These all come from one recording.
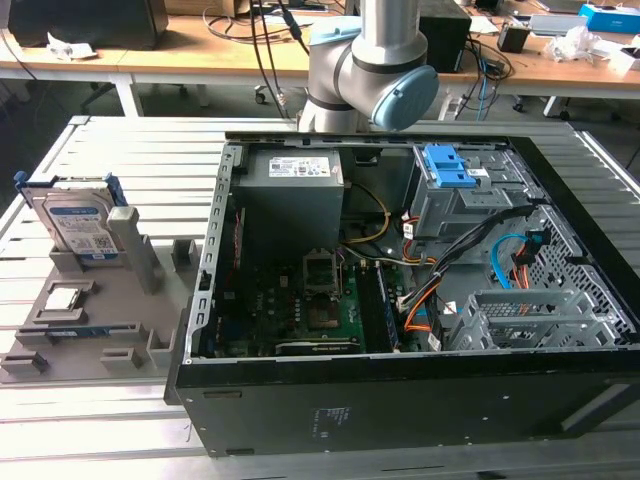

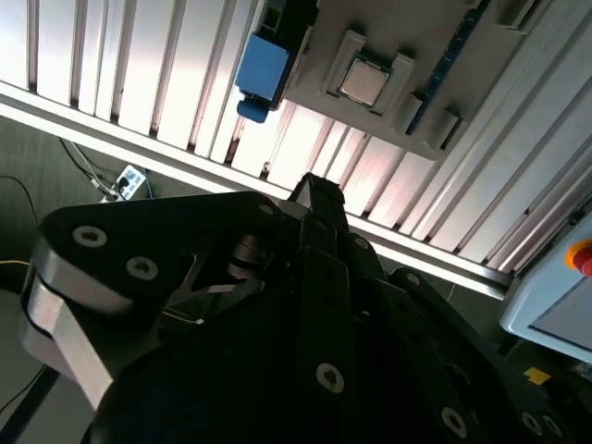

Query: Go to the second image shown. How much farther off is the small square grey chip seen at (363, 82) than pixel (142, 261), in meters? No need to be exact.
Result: 0.24
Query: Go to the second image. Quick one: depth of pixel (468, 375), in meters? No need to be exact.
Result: 0.09
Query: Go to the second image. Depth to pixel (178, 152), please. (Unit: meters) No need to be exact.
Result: 0.38
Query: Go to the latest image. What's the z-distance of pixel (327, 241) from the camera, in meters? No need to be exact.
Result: 0.12
